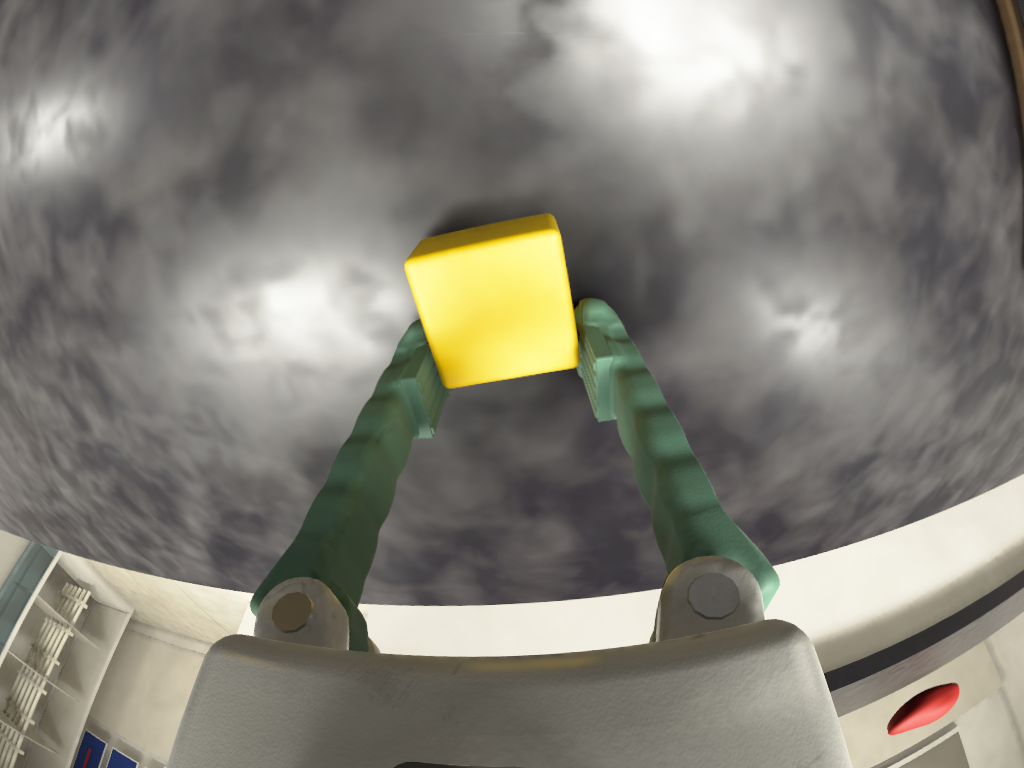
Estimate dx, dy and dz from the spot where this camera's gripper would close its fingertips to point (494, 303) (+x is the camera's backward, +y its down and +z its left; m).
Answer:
(0.036, -0.011, 0.005)

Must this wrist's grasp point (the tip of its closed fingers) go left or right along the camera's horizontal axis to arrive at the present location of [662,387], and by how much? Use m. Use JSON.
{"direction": "right", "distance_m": 0.067}

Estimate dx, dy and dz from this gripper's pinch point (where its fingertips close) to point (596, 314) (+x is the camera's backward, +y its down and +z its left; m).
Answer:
(0.020, -0.010, -0.030)

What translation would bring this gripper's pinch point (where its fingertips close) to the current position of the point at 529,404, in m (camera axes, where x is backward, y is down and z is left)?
(-0.020, 0.023, -0.008)

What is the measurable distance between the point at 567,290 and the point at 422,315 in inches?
1.86

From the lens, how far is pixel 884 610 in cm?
75.7

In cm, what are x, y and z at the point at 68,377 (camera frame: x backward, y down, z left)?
(-19.3, -0.4, 29.5)

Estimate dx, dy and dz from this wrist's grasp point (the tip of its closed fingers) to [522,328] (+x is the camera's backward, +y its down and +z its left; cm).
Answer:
(3.2, -0.4, -0.4)

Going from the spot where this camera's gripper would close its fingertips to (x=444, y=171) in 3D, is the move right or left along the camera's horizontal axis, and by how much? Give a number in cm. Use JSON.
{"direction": "left", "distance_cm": 2.3}

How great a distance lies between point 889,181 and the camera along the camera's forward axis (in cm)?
13.0

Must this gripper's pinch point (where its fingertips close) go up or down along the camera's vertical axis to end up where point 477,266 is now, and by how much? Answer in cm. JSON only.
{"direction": "up", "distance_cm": 2.1}

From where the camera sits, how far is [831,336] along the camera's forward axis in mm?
173

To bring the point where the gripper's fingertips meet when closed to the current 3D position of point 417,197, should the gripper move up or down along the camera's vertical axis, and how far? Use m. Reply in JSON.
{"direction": "up", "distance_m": 0.052}

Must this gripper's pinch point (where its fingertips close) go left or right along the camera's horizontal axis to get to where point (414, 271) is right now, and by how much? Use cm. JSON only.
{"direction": "left", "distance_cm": 3.0}

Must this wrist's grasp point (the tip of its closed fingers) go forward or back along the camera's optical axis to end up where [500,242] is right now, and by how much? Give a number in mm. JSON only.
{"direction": "back", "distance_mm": 47}

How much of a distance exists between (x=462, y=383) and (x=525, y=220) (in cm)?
6.0

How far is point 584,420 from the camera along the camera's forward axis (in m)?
0.201

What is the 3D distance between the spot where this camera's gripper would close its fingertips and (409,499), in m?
0.111

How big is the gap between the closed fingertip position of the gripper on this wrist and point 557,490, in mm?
89

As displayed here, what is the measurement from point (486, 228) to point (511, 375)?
2.02 inches
